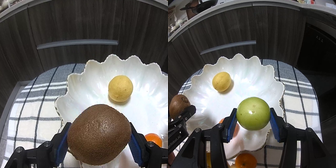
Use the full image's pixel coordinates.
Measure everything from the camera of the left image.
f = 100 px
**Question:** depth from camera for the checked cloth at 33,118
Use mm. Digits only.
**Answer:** 205

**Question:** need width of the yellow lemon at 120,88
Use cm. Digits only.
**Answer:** 5.2

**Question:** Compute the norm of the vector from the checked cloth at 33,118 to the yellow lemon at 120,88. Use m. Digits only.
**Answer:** 0.209

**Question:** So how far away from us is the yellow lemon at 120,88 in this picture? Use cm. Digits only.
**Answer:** 19.9

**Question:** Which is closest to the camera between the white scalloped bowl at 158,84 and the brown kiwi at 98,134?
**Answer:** brown kiwi

